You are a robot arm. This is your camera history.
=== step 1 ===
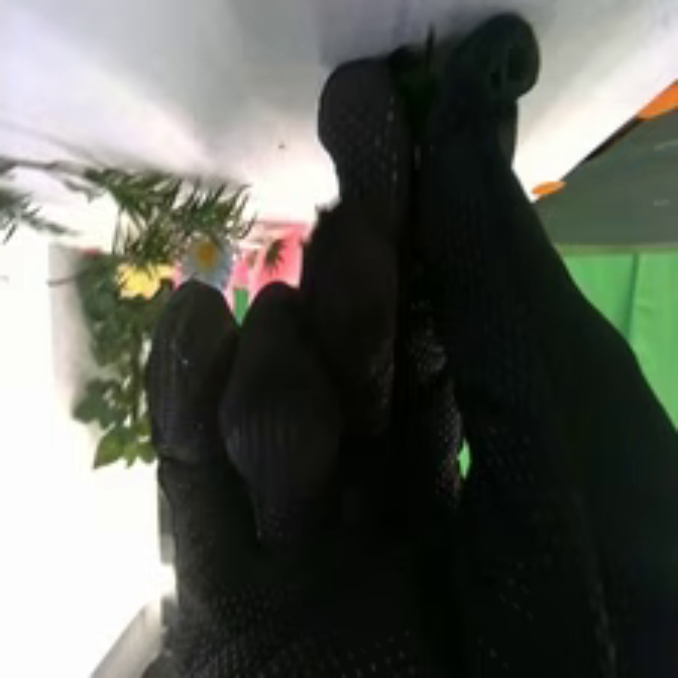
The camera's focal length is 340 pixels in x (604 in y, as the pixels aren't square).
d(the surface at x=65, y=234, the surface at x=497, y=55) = 201 millimetres.
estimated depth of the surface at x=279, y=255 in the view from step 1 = 231 millimetres.
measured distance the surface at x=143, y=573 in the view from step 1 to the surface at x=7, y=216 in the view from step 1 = 3704 millimetres.
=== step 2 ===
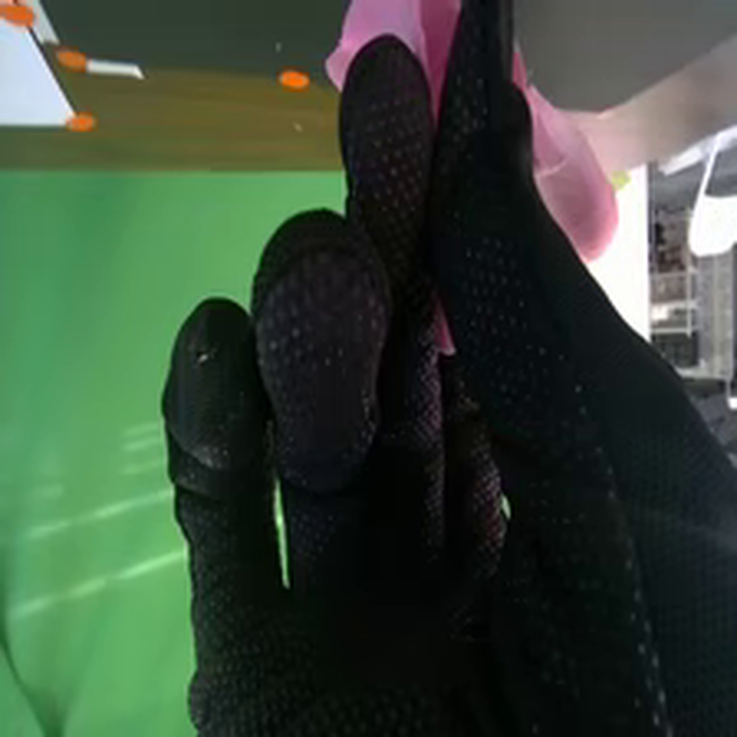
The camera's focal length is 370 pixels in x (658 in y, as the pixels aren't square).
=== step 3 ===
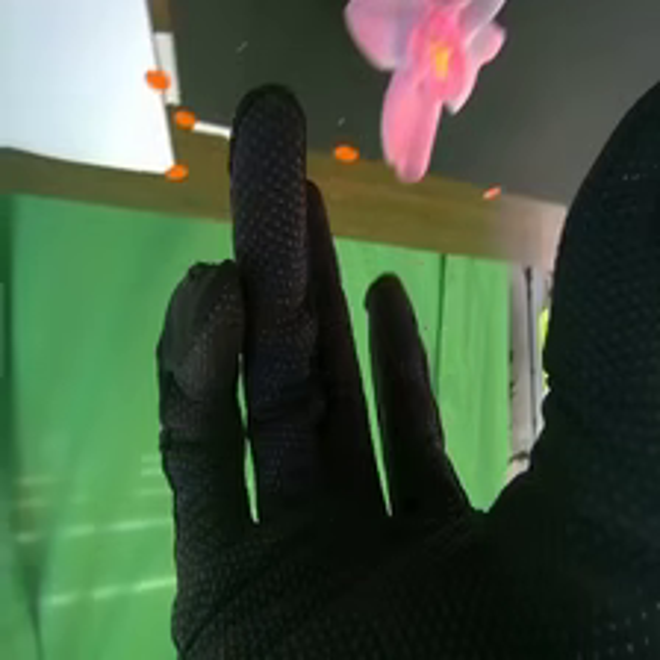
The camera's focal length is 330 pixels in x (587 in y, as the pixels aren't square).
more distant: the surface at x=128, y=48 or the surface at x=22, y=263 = The surface at x=22, y=263.
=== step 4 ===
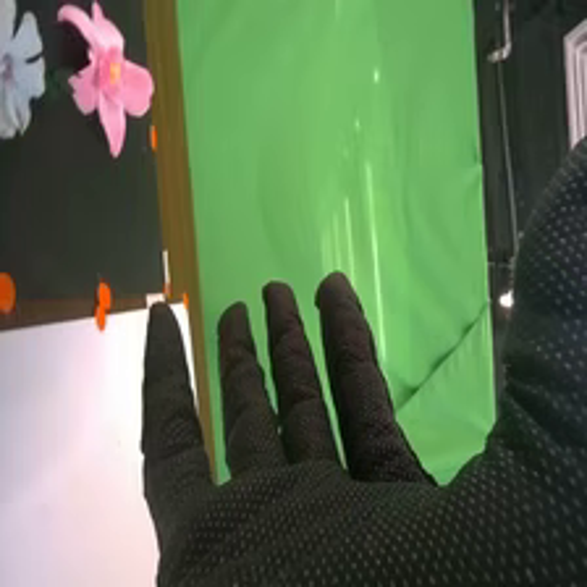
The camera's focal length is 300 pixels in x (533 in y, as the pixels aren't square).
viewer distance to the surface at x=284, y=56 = 1249 millimetres.
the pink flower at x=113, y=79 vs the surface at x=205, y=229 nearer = The pink flower at x=113, y=79.
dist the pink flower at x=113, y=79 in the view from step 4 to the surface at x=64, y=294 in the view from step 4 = 118 millimetres.
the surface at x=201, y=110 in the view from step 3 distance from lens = 214 millimetres.
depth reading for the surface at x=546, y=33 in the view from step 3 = 176 millimetres.
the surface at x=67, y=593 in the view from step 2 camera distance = 935 millimetres.
